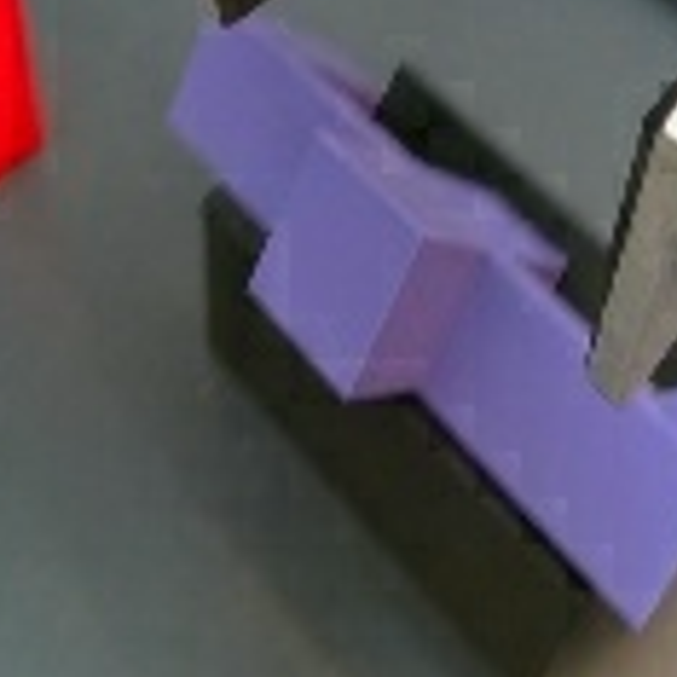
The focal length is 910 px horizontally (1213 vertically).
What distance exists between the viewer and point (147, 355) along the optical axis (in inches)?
10.68

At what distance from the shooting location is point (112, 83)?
322 millimetres

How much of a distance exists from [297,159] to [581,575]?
101 mm

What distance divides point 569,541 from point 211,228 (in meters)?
0.11

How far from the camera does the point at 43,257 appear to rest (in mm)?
284

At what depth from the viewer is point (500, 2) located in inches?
14.45

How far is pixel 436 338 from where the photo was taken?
207 millimetres

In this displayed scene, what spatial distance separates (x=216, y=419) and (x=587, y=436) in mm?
113

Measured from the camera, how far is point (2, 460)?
0.822 ft

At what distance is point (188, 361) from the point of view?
0.27 meters

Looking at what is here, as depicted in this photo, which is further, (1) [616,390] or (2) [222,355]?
(2) [222,355]

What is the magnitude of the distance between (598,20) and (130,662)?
0.27 m

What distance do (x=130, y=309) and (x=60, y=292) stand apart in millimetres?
22

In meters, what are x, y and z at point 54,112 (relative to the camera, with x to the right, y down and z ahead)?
(-0.097, -0.058, 0.313)

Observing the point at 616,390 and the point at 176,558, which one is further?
the point at 176,558

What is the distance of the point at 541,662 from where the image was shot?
0.22 m

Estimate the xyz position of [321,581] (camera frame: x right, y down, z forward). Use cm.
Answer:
(-0.5, 4.9, 24.4)

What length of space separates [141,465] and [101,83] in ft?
0.39

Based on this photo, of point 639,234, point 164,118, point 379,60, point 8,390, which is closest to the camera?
point 639,234

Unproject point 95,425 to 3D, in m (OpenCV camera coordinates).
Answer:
(-0.069, 0.018, 0.259)

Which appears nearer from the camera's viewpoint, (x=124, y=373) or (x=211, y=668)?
(x=211, y=668)

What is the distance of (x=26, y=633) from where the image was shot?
9.03 inches

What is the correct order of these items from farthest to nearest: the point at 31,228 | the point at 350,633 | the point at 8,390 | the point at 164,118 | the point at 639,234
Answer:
the point at 164,118 → the point at 31,228 → the point at 8,390 → the point at 350,633 → the point at 639,234
